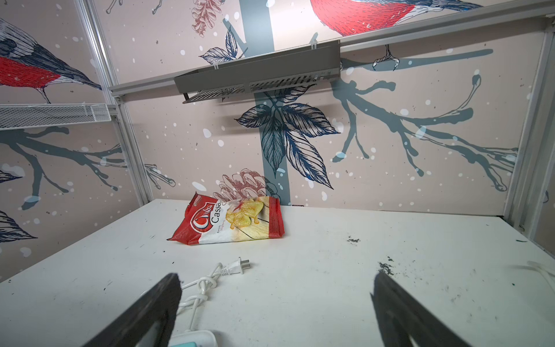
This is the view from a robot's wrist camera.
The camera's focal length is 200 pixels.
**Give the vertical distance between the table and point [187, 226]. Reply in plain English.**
It's 5 centimetres up.

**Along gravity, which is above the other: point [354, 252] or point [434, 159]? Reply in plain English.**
It's point [434, 159].

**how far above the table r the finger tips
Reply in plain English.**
The tips are 22 centimetres up.

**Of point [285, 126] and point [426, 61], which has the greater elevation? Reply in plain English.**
It's point [426, 61].

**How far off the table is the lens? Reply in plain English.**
It's 29 centimetres up.

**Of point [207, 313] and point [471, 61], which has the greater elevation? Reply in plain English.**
It's point [471, 61].

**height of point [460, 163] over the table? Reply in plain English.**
It's 11 centimetres up.

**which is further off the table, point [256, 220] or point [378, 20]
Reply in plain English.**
Point [378, 20] is higher.

